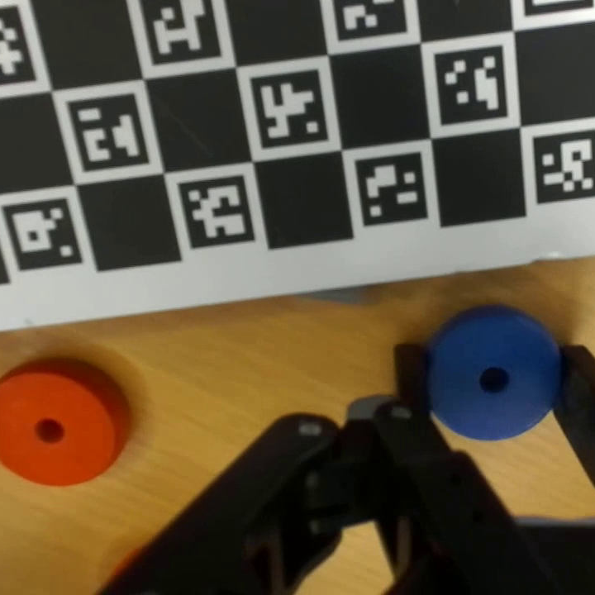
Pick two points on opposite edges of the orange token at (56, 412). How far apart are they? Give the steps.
Real size ≈ 3.7 cm
Edges: (56, 357), (56, 486)
Size in pixels = 486 − 357 = 129 px
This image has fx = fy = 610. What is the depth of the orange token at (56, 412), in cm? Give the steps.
Distance = focal length × real size ÷ size in pixels = 610 × 3.7 ÷ 129 = 17.5 cm
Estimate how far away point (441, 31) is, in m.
0.129
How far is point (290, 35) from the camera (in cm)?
12.9
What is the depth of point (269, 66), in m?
0.130
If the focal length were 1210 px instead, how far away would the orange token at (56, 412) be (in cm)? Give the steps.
Distance = focal length × real size ÷ size in pixels = 1210 × 3.7 ÷ 129 = 34.7 cm
